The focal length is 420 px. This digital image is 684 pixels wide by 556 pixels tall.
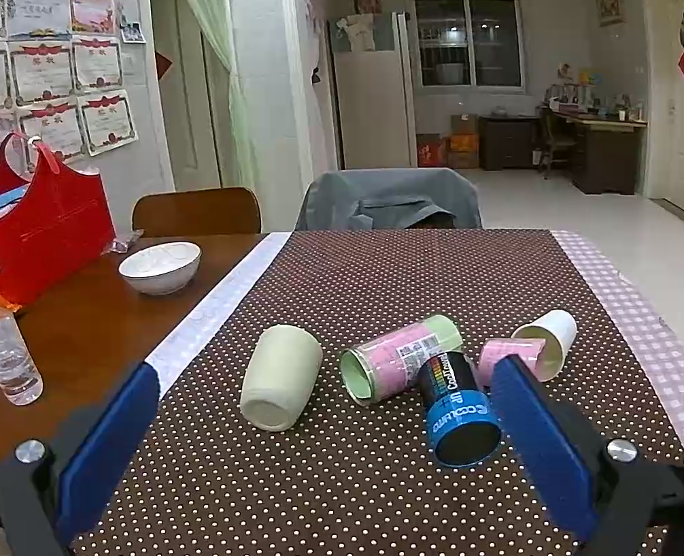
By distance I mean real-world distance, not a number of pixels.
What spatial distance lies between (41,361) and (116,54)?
3.959 feet

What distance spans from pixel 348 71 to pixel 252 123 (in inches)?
66.32

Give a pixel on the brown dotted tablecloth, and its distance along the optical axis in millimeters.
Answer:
[354,525], 310 millimeters

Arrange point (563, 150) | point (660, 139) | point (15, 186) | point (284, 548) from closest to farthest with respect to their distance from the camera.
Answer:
1. point (284, 548)
2. point (15, 186)
3. point (660, 139)
4. point (563, 150)

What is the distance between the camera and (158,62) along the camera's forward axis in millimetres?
2103

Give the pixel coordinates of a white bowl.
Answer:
(160, 267)

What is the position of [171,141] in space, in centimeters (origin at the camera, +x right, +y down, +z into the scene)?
(-104.5, -82.7, 232.1)

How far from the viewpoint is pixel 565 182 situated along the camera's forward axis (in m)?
3.983

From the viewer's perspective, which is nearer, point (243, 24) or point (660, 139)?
point (243, 24)

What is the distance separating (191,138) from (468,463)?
246.9cm

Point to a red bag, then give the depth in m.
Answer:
[38,226], 0.748 m

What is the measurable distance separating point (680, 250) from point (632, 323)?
2.702 meters

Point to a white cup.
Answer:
(548, 339)

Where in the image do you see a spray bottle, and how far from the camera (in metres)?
(4,341), 0.422 metres

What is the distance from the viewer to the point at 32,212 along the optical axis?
2.382 ft

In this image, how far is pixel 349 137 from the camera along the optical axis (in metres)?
3.927

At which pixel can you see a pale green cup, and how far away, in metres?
(281, 386), 0.405 metres

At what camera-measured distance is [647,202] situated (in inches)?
128.81

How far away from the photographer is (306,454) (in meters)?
0.392

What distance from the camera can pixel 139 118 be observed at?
140.8 cm

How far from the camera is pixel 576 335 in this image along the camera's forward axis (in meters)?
0.519

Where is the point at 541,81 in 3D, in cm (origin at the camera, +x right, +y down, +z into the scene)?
(253.9, -239.4, 440.7)

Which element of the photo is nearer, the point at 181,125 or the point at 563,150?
the point at 181,125
